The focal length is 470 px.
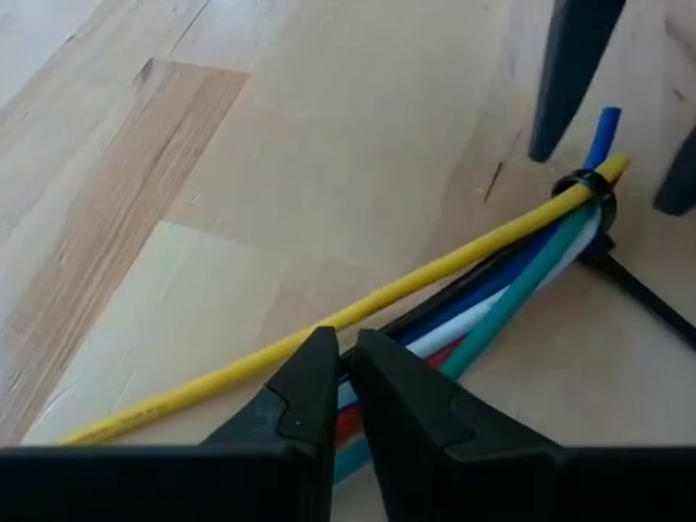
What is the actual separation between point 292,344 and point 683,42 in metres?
0.16

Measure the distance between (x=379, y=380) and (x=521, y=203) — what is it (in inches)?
3.22

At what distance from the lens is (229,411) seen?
11.8 centimetres

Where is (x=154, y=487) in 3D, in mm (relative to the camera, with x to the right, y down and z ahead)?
(-14, 17, 33)

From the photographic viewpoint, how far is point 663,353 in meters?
0.12

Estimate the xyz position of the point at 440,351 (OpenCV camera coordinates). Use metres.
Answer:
(0.022, 0.022, 0.118)

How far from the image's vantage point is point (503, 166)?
0.485 feet

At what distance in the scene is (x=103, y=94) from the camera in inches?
6.52

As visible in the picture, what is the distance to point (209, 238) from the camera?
0.14 meters

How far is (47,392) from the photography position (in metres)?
0.12

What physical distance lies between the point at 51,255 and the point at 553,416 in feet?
0.48

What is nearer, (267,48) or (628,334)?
(628,334)

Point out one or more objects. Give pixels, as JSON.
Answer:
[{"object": "cables", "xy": [498, 283]}]

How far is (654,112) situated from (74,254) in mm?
184

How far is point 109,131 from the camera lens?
157 mm

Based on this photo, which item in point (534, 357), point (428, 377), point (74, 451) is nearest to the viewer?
point (74, 451)

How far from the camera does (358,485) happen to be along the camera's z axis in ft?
0.36

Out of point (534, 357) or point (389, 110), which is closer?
point (534, 357)
